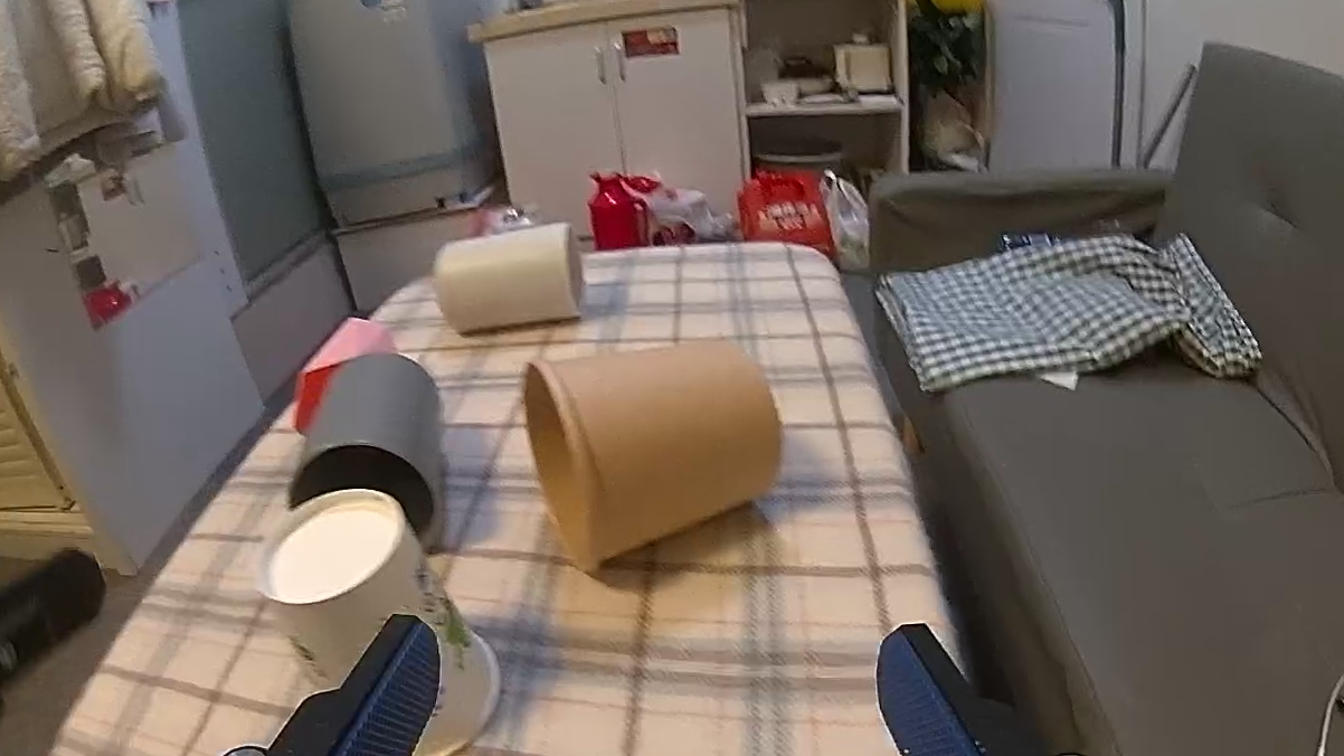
[request] nearer the camera? the brown cup near <645, 442> or the checked cloth near <1086, 305>
[reply] The brown cup
[request] Planning a pinch grasp on the white cylinder near <521, 275>: how wide is it?
[reply] Approximately 6.7 cm
[request] Tell me the distance between the white cylinder near <521, 275> and the brown cup near <645, 442>.
[reply] Approximately 26.0 cm
[request] Is the brown cup near <645, 442>'s width bigger than 20 cm?
[reply] No
[request] What is the depth value of the white cylinder near <521, 275>?
[reply] Approximately 46.7 cm
